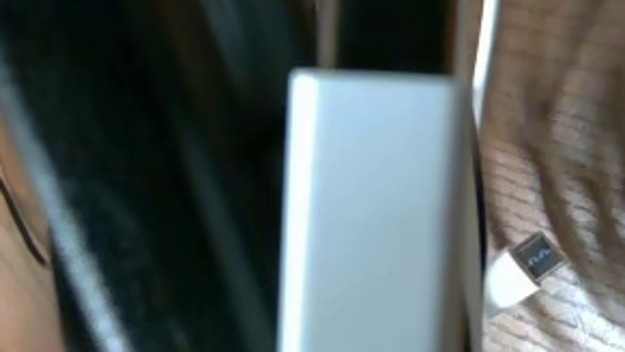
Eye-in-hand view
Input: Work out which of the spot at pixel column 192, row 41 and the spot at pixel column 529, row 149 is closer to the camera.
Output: The spot at pixel column 192, row 41
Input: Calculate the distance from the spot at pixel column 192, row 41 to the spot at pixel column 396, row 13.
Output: ~2.4 centimetres
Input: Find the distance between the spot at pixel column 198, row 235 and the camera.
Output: ~6.6 centimetres
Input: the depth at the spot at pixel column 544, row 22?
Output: ~15.6 centimetres
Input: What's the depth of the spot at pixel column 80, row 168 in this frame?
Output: ~6.5 centimetres
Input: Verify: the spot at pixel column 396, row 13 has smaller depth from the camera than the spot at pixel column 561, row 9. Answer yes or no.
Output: Yes
